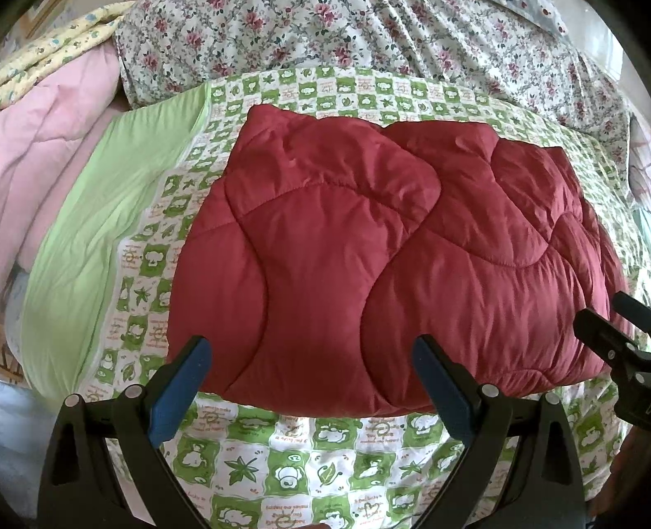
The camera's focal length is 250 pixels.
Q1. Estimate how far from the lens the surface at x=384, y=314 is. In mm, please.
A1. I'd say 146 millimeters.

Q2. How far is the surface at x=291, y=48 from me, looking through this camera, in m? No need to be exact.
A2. The surface at x=291, y=48 sits about 0.39 meters away.

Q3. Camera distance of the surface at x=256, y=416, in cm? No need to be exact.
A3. 19 centimeters, roughly.

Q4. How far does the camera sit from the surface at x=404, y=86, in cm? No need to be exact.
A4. The camera is 43 centimeters from the surface at x=404, y=86.

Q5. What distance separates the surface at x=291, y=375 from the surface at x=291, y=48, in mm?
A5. 576 millimeters or so.

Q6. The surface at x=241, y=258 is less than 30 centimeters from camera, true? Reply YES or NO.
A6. YES.

